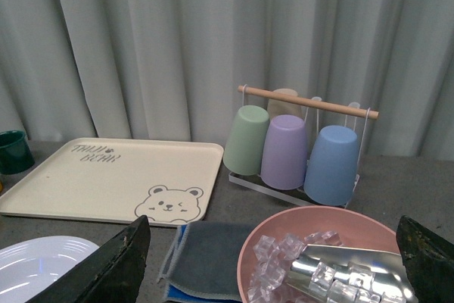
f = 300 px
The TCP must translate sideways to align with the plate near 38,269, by 28.9 centimetres to the left.
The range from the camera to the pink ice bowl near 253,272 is 33.8 centimetres.
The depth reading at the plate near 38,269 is 40.9 centimetres.
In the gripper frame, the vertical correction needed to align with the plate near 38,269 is 26.9 centimetres down.
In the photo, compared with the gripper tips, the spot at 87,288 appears lower.
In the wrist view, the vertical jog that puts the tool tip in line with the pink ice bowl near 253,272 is 21.3 centimetres down.
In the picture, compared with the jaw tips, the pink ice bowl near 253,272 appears lower.
